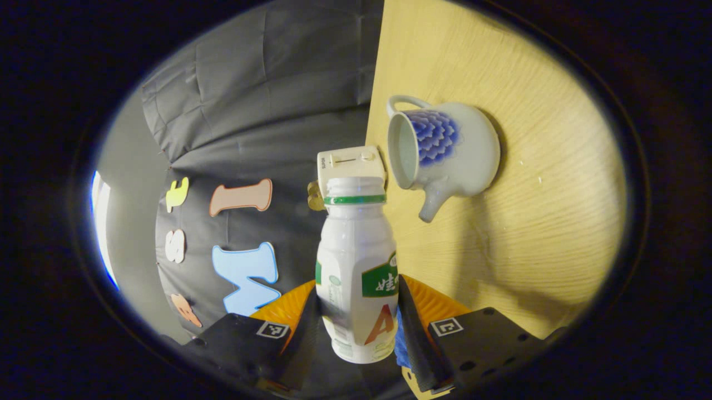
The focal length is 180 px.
> Point x=298, y=304 closer than point x=268, y=97? Reply YES or NO.
YES
> Could you figure out which of point x=303, y=276 and point x=463, y=290 is farther away?
point x=303, y=276
> Find the distance between point x=247, y=249 and the camera. Give it in cm. Digits only.
52.2
> Measure the straight-line distance from point x=459, y=286 to point x=268, y=97. Give it in cm. Digits only.
86.0
> Estimate the distance that separates point x=303, y=276 and point x=448, y=223. Give it in cm. Digits only.
47.6
> How far from the camera would you say point x=459, y=286 is in cm? Digits only.
18.2
> camera to point x=448, y=223 distance pls
Give it in cm. Digits only.
21.3
> What is the true 3D distance from point x=463, y=290 to point x=247, y=249 in cm? Digits only.
63.1
